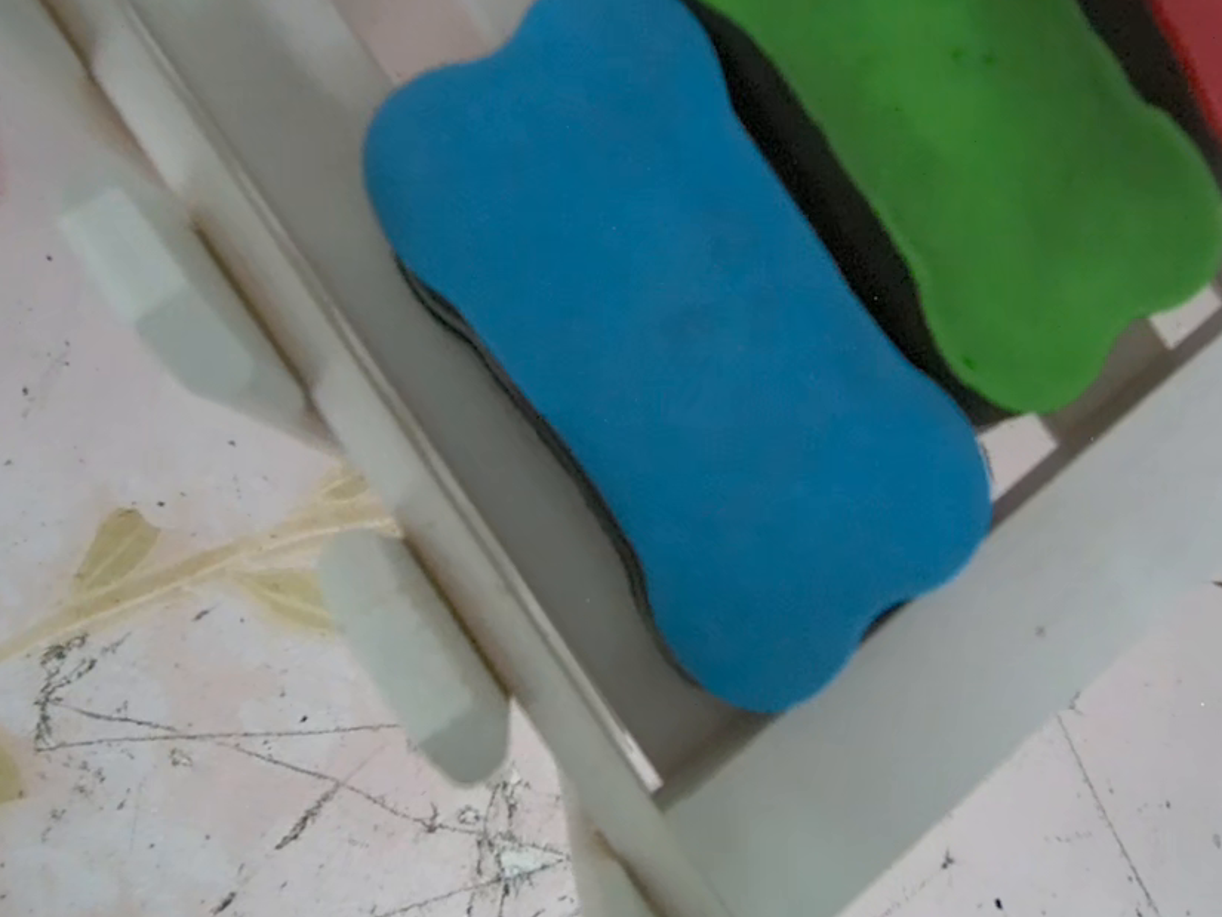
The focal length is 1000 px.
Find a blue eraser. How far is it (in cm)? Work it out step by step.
Pixel: (588, 217)
Edges: (490, 55), (873, 622)
Apparent span = √((873 - 490)² + (622 - 55)²) = 684 px
True span ≈ 6.4 cm
Depth = focal length × true span / apparent span = 1000 × 6.4 / 684 = 9.4 cm
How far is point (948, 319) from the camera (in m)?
0.099
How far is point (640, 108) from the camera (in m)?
0.098
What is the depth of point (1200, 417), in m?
0.117
